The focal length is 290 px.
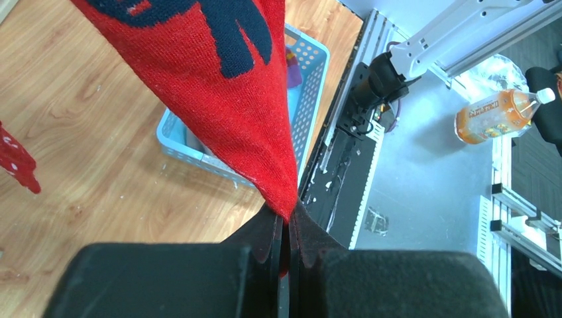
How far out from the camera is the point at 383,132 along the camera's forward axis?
65.6 cm

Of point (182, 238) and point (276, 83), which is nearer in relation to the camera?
point (276, 83)

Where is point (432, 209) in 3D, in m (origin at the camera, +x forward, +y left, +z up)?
(0.652, -0.336, -0.108)

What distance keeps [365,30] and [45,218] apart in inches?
29.95

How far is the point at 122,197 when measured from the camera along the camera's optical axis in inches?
15.63

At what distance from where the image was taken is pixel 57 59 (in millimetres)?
410

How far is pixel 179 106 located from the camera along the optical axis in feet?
0.273

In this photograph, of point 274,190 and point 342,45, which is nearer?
point 274,190

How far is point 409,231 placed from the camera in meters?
0.601

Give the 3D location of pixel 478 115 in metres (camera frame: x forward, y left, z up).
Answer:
(0.715, -0.485, 0.117)

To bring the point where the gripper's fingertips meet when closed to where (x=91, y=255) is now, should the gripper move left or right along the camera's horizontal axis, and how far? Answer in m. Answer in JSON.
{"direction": "left", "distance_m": 0.022}

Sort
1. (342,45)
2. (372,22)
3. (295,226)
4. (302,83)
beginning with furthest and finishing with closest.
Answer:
1. (372,22)
2. (342,45)
3. (302,83)
4. (295,226)

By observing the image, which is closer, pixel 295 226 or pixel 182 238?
pixel 295 226

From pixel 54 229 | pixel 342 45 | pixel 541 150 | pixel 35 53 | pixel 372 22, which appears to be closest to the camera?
pixel 54 229

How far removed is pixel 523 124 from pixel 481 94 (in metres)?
0.213

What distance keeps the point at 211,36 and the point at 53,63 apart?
0.469m

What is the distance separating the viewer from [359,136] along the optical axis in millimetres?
614

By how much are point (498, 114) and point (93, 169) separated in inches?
32.63

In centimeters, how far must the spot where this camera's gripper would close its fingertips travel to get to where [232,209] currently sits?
32.6

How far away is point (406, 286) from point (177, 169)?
446mm

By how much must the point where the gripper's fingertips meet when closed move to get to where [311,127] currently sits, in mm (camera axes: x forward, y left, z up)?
(314, -42, 74)

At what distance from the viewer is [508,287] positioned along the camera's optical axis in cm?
68.7

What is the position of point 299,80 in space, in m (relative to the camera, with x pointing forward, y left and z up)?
(0.567, -0.027, 0.162)

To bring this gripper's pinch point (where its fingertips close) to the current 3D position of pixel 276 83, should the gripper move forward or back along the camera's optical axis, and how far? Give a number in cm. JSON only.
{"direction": "back", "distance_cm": 4.9}

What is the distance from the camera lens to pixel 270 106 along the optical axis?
0.323 feet

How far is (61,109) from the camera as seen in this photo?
0.395 metres

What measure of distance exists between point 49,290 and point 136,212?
126 millimetres
